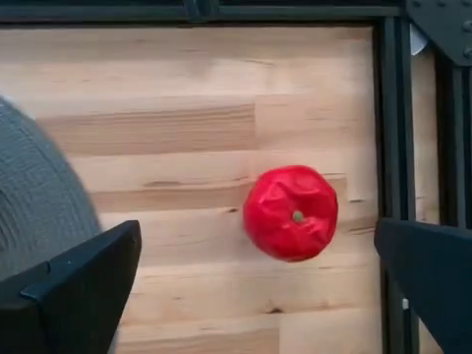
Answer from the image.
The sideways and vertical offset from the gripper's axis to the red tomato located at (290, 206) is 2.9 centimeters to the right and 3.7 centimeters down.
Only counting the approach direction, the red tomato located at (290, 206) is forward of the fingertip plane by 9.8 centimeters.
